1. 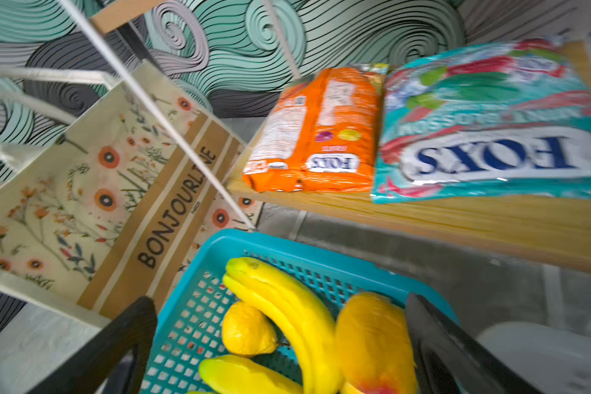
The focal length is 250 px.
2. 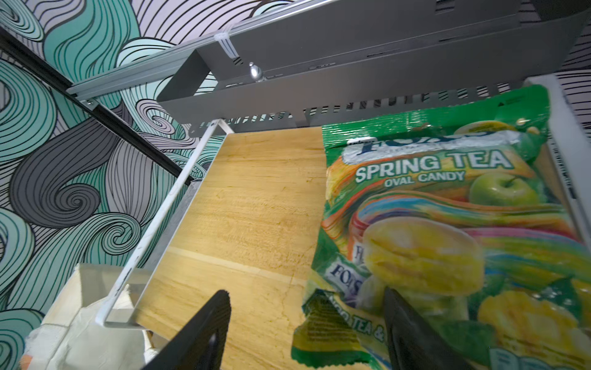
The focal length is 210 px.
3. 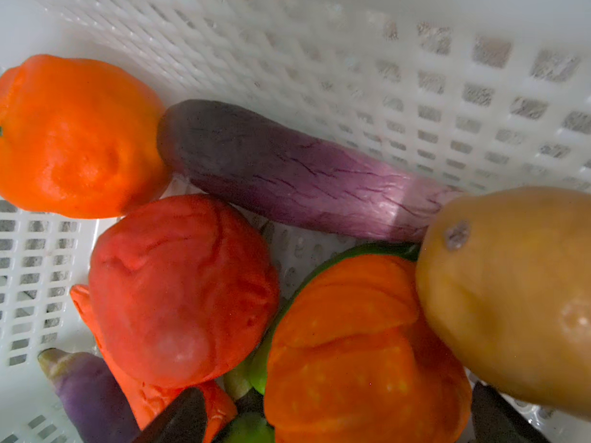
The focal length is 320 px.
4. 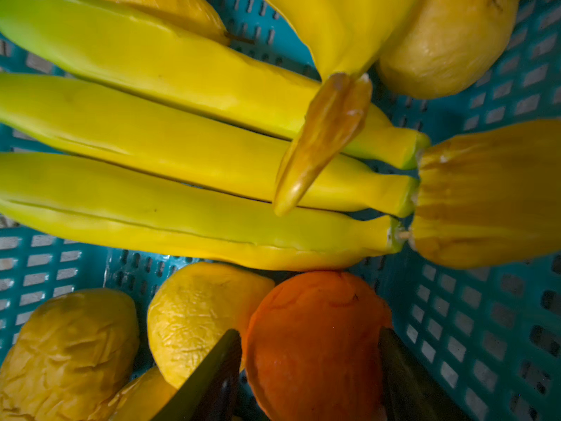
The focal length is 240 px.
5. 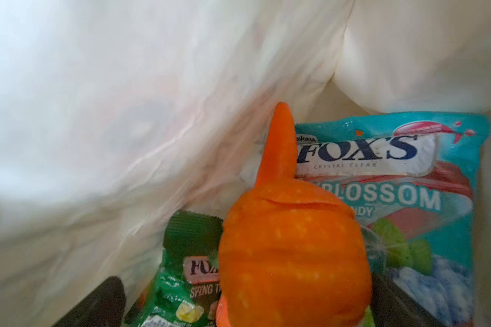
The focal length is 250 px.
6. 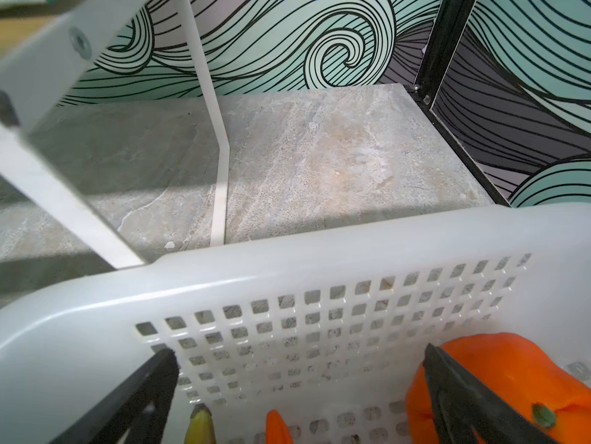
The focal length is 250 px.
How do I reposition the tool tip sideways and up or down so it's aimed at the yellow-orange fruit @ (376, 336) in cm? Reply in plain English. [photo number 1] Correction is 7.1 centimeters to the right and 9.5 centimeters down.
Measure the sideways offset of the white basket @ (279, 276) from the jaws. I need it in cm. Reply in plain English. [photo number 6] Maybe 0.5 centimeters to the left.
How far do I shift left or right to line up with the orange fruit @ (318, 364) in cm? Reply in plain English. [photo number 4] 0.5 centimeters to the right, more or less.
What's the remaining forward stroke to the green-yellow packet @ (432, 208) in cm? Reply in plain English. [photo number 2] 2.0 centimeters more.
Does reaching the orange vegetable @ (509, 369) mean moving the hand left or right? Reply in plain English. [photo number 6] The answer is right.
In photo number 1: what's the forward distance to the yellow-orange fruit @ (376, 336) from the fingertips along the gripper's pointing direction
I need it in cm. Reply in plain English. Close to 4.7 centimeters.
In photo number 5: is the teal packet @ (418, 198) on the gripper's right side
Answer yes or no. yes
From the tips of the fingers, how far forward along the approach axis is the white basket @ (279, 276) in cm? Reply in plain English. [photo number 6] 0.9 centimeters ahead.
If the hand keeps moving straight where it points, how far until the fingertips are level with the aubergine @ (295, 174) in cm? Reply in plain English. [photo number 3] That'd be 5.7 centimeters.
